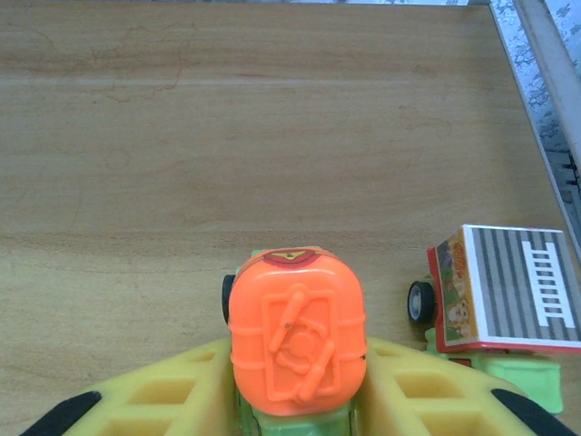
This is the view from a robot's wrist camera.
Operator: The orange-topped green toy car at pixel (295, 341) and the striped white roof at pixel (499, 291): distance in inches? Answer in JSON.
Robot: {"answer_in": 2.1}
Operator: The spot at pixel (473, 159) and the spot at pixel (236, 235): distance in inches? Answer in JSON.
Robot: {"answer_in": 3.8}
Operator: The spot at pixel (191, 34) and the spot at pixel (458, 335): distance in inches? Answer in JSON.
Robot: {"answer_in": 6.4}
